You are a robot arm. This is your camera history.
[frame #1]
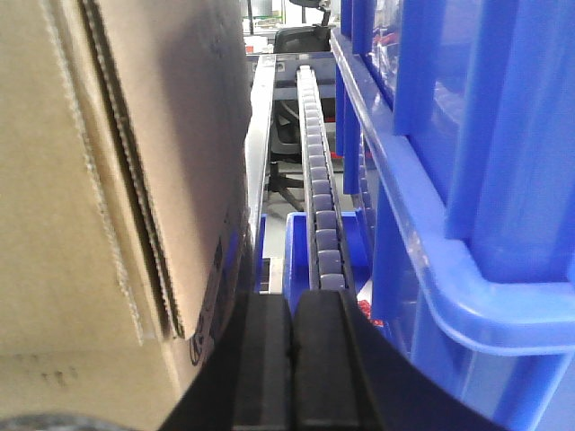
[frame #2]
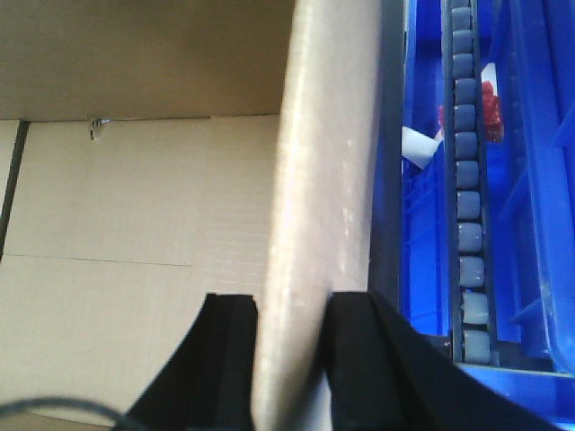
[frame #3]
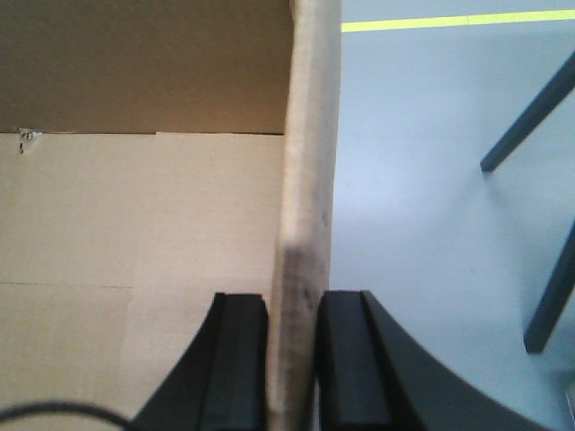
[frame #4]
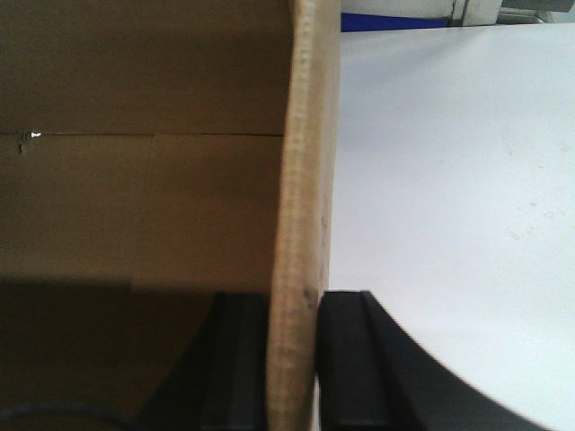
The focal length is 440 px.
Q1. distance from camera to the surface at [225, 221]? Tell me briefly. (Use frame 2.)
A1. About 346 mm.

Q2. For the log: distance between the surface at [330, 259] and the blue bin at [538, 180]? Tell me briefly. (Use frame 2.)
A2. That's roughly 231 mm.

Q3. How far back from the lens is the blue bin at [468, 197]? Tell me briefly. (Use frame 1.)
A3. It's roughly 168 mm from the lens.

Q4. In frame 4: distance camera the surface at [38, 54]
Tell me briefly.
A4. Its depth is about 283 mm.

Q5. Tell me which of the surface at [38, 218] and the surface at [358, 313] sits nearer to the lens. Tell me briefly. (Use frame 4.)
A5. The surface at [358, 313], I think.

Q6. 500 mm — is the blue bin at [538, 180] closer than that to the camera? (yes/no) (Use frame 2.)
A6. Yes

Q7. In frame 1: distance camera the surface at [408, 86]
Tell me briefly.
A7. Its depth is about 244 mm.

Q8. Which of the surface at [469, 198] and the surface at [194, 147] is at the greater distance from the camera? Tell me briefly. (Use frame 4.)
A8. I think the surface at [469, 198].

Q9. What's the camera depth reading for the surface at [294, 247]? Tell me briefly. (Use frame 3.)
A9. About 99 mm from the camera.

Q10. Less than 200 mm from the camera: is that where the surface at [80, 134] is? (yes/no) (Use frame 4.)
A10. No

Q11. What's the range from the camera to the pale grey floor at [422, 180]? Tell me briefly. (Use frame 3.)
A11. It's 1244 mm away.

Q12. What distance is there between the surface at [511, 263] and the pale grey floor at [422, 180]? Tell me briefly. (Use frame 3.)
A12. It's about 309 mm.

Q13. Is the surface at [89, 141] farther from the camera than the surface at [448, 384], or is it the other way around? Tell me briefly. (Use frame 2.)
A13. My answer is the surface at [89, 141].

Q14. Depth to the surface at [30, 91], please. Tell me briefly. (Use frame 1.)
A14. That's 130 mm.

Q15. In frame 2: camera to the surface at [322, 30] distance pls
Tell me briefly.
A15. 105 mm.

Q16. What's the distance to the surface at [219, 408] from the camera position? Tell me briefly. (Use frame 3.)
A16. The camera is 80 mm from the surface at [219, 408].

